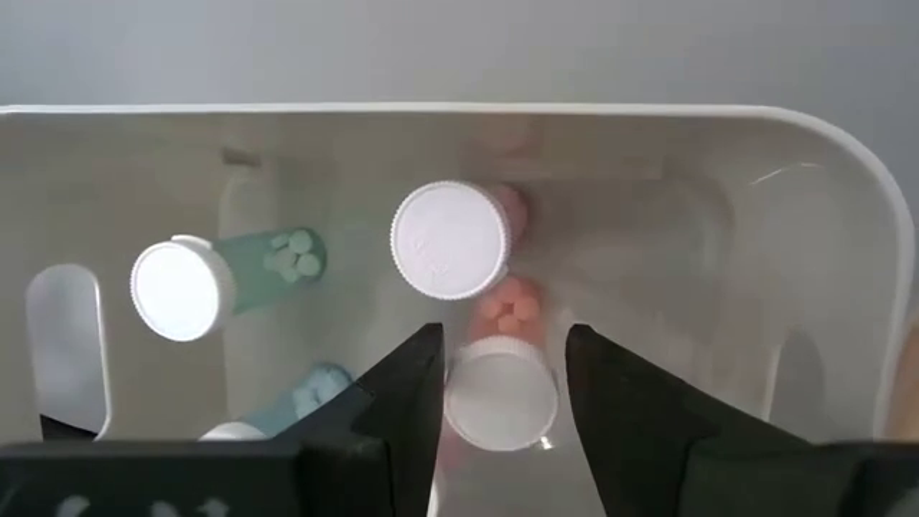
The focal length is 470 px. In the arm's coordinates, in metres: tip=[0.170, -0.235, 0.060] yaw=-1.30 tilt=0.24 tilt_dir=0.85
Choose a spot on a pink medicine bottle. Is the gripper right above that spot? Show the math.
Pink medicine bottle: at (497, 389)
Spot straight below the gripper: (506, 343)
Offset right in the picture ≈ -0.002 m
Offset up in the picture ≈ -0.008 m
Picture right, in the arm's axes = (cos(yaw), sin(yaw)) = (cos(-1.30), sin(-1.30)) = (0.267, -0.964)
Picture up, in the arm's axes = (-sin(yaw), cos(yaw)) = (0.964, 0.267)
Move = offset right × picture right + offset up × picture up = -0.002 × (0.267, -0.964) + (-0.008) × (0.964, 0.267) = (-0.008, 0.000) m
Goal = tip + move = (0.170, -0.235) + (-0.008, 0.000) = (0.162, -0.235) m
Length of the move = √((-0.008)² + 0.000²) = 0.008 m
Lined up (within 0.02 m)? 0.008 < 0.02, so yes
